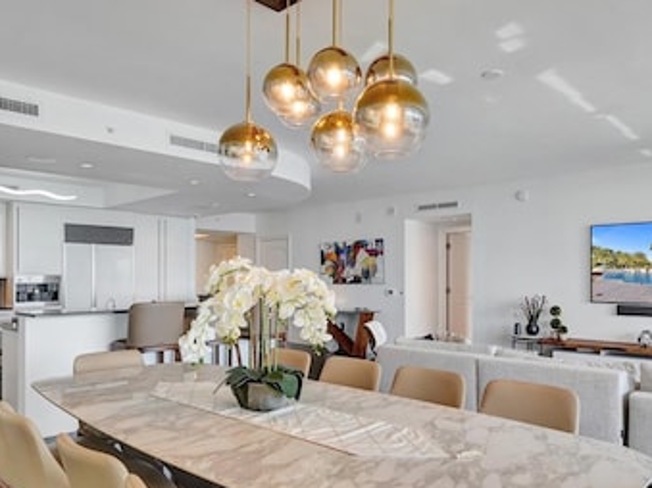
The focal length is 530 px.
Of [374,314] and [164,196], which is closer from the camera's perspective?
[164,196]

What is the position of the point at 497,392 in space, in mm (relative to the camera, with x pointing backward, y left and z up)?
(-2351, -804, -700)

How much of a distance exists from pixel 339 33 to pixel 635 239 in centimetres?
448

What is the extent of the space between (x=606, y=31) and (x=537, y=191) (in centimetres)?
398

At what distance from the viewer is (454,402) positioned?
2.49 meters

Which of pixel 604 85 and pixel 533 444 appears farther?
pixel 604 85

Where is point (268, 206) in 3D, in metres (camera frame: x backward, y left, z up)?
(-8.44, 0.87, 0.55)

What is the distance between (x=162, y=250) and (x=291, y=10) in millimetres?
6348

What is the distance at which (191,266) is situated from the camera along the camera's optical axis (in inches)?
346

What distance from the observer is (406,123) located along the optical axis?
2.07 meters

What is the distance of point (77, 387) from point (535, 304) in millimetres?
5378

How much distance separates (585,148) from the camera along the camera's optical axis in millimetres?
5112

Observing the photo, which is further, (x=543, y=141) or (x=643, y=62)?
(x=543, y=141)

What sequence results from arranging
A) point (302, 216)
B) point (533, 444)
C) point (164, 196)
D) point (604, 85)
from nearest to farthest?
point (533, 444), point (604, 85), point (164, 196), point (302, 216)

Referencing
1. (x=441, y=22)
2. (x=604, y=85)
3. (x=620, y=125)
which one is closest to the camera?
(x=441, y=22)

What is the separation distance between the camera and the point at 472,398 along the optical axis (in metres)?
3.82

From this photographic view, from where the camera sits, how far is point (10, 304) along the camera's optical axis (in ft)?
23.1

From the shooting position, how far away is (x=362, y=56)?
3178mm

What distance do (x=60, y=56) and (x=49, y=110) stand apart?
0.77 meters

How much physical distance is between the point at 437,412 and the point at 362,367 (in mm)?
811

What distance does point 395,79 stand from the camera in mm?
2118

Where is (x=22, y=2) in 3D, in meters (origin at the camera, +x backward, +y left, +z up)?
(-2.73, 1.43, 1.14)

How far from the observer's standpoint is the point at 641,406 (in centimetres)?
288
